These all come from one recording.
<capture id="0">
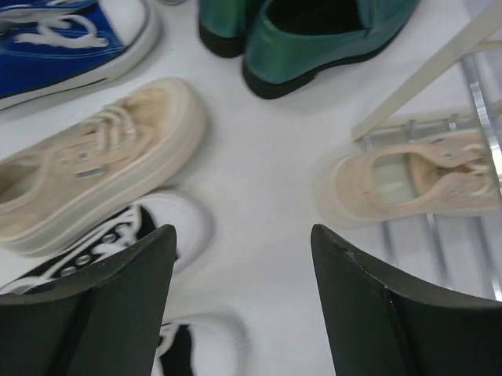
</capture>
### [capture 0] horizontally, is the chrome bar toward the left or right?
right

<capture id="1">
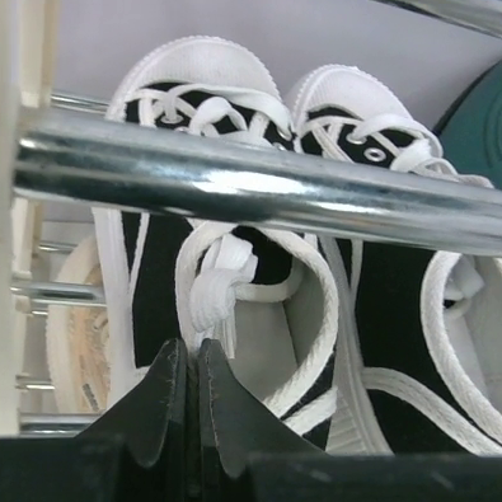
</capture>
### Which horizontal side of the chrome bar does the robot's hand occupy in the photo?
right

